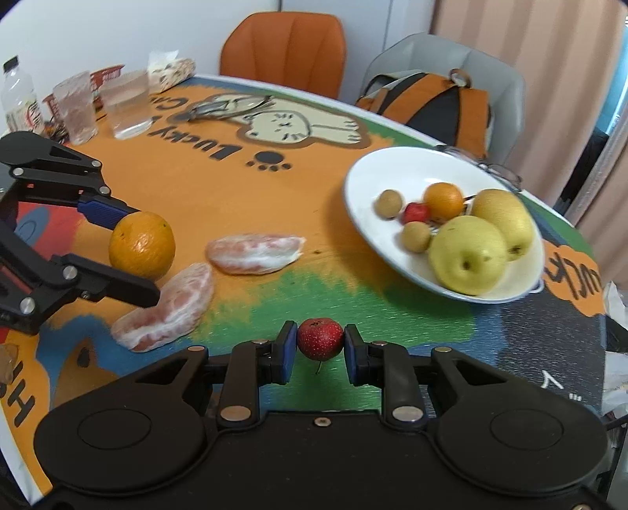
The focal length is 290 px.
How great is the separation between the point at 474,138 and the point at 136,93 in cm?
66.2

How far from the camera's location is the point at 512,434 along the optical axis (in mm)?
41

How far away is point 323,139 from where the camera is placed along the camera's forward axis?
37.4 centimetres

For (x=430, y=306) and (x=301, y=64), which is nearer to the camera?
(x=430, y=306)

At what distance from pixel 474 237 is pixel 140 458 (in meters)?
0.204

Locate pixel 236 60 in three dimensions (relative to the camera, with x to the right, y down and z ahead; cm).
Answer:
(-31.5, -73.5, 86.8)

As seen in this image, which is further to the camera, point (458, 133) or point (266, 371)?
point (458, 133)

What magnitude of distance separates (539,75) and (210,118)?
4.478 feet

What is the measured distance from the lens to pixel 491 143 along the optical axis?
579 mm

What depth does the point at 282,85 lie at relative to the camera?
975 mm

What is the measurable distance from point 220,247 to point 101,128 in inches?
18.01

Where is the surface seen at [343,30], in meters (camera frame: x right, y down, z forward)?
(0.078, -0.847, 0.837)

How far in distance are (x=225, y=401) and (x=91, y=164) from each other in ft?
0.566

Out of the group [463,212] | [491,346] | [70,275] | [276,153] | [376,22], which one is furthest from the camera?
[376,22]

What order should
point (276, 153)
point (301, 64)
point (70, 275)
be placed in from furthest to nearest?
point (301, 64) > point (276, 153) > point (70, 275)

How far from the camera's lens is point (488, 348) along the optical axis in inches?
7.74

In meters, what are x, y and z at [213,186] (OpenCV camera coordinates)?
(-0.115, -0.077, 0.291)

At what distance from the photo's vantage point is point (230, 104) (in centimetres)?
43.8

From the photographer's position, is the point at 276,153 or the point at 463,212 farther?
the point at 276,153

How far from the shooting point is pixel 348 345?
0.113 m

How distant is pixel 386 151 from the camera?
0.290 m

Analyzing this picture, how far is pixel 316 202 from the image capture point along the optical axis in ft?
0.935

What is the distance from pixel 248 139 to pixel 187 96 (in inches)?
10.66
